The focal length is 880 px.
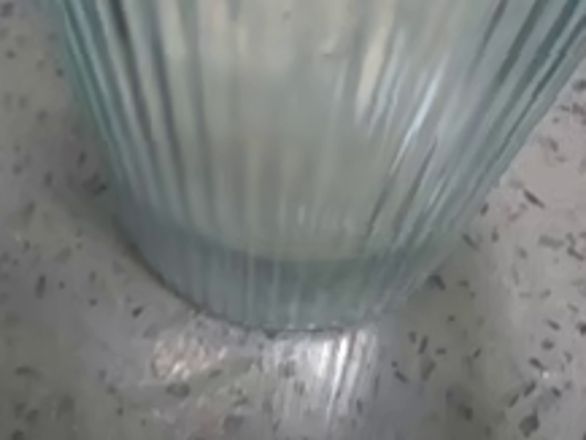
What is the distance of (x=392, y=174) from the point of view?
10.7 cm

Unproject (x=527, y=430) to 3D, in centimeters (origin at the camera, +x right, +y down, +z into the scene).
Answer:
(4.2, 3.8, 16.2)

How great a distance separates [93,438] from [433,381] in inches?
2.49

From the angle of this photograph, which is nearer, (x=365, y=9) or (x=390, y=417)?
(x=365, y=9)

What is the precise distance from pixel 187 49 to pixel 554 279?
113mm

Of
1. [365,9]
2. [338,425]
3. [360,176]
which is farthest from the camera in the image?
[338,425]

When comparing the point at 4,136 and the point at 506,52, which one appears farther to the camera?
the point at 4,136

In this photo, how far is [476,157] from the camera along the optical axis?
0.11 metres

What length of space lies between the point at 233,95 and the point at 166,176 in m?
0.03

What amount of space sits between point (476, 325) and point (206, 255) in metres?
0.06

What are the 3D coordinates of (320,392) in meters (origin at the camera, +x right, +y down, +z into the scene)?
(0.005, 0.032, 0.163)

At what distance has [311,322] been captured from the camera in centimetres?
16.2

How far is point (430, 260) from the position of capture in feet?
0.50

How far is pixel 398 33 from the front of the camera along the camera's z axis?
8.0cm

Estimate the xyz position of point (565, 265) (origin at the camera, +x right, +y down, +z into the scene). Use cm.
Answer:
(5.3, 0.9, 17.8)

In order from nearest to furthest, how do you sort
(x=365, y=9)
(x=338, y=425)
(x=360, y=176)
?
(x=365, y=9), (x=360, y=176), (x=338, y=425)

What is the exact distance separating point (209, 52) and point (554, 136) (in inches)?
4.87

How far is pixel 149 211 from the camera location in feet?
0.44

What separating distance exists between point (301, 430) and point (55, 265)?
0.189 ft

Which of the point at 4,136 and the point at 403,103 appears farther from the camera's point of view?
the point at 4,136

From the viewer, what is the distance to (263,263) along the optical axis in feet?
0.44

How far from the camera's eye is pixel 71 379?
0.16 m

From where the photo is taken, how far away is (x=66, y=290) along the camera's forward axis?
0.553 ft
